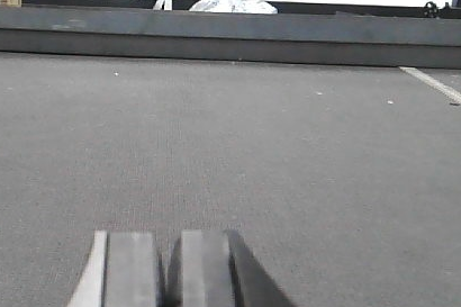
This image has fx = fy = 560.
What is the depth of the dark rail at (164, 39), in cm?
93.7
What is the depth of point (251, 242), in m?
0.429
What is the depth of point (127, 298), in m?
0.094
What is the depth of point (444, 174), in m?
0.559
